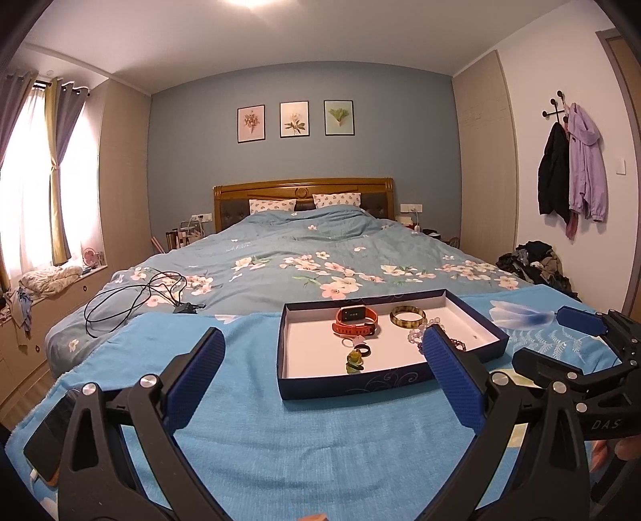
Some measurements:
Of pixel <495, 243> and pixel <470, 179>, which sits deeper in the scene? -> Pixel <470, 179>
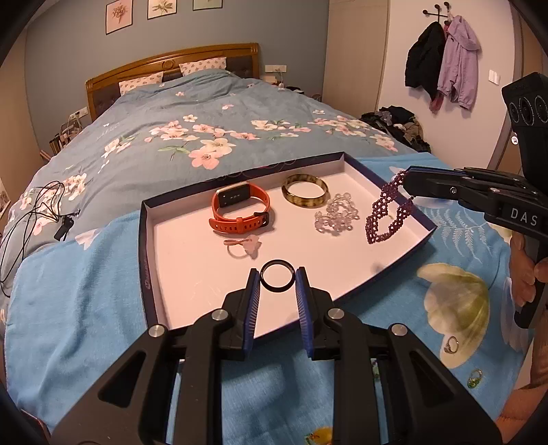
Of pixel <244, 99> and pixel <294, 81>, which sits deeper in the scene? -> Pixel <294, 81>
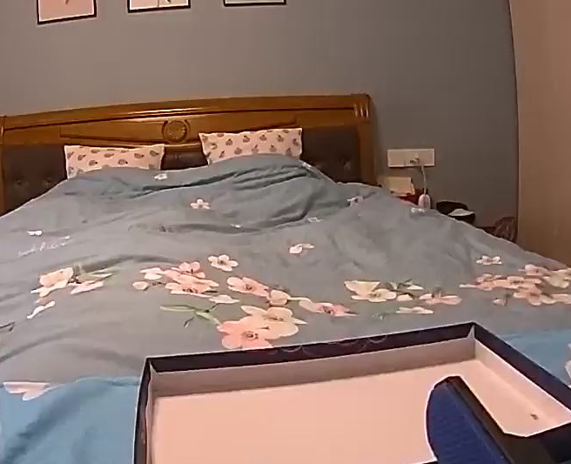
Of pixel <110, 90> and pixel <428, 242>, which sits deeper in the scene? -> Pixel <110, 90>
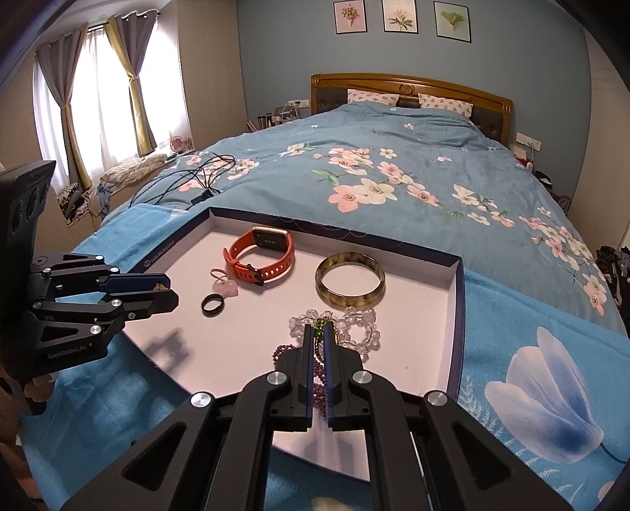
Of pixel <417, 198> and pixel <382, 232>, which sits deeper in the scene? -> Pixel <417, 198>
